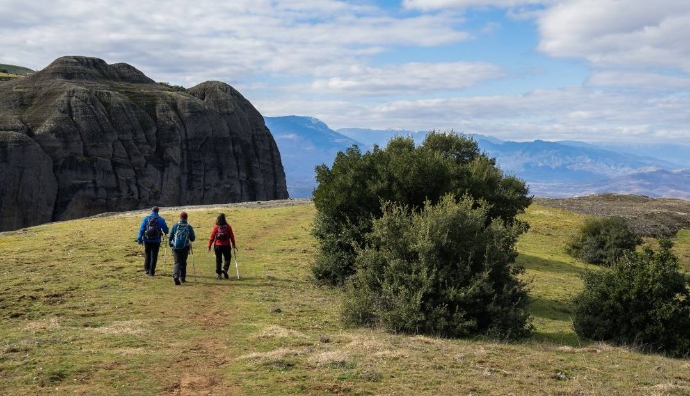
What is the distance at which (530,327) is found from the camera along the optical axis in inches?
689

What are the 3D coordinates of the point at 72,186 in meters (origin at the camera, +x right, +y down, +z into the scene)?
(-39.45, -1.67, 79.88)

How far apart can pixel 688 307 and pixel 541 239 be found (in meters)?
31.7

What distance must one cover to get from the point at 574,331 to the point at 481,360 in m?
8.99

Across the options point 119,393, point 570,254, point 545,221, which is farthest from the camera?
point 545,221

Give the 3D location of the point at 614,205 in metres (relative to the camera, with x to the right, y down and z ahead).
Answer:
(33.65, 0.88, 68.94)

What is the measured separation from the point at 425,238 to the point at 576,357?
5.34 meters

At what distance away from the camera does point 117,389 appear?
397 inches

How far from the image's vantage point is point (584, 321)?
61.0ft

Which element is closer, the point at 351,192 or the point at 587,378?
the point at 587,378

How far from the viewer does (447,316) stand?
1602 cm

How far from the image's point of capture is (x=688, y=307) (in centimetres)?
1786

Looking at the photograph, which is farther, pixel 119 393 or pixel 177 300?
pixel 177 300

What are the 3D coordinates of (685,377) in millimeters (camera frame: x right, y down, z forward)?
(7419, 3915, 12031)

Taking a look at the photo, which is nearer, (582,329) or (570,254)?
(582,329)

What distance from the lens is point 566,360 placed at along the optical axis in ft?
43.0

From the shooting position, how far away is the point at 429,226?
17.3 metres

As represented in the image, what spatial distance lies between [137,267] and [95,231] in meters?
14.0

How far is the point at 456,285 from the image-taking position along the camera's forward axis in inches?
650

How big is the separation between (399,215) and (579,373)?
27.6 ft

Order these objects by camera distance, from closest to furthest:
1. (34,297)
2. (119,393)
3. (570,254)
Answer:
1. (119,393)
2. (34,297)
3. (570,254)

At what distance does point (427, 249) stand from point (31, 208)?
7476 centimetres

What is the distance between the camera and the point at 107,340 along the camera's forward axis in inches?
522
